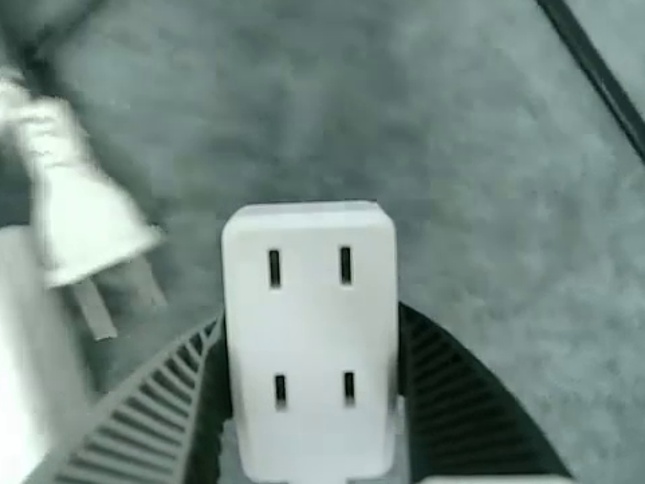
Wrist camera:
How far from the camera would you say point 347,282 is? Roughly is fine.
approximately 0.10 m
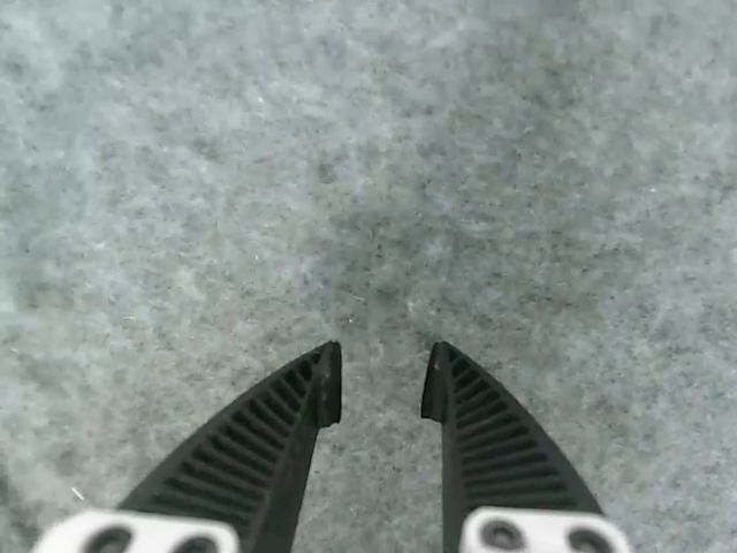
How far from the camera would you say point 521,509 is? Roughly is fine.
approximately 0.08 m
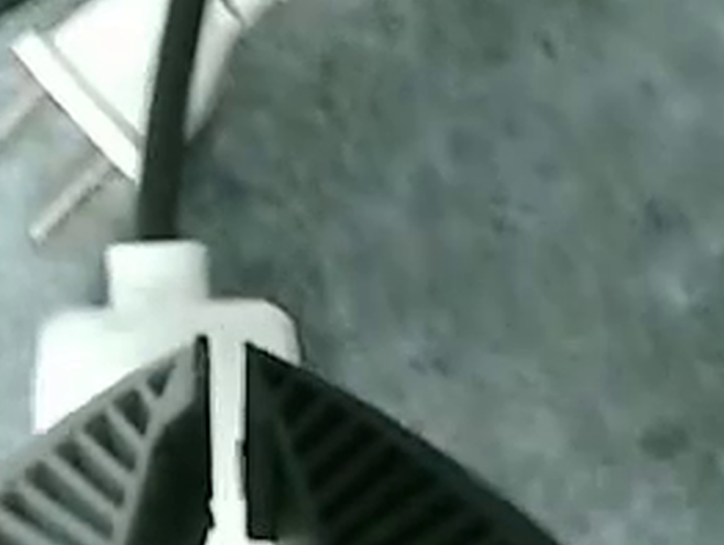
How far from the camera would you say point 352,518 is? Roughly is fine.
approximately 0.10 m
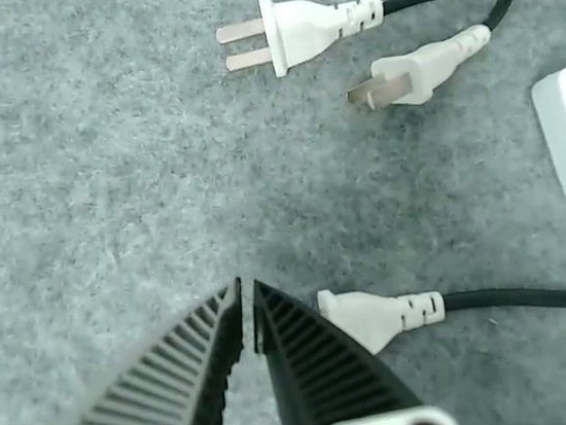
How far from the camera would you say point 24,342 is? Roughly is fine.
approximately 0.16 m
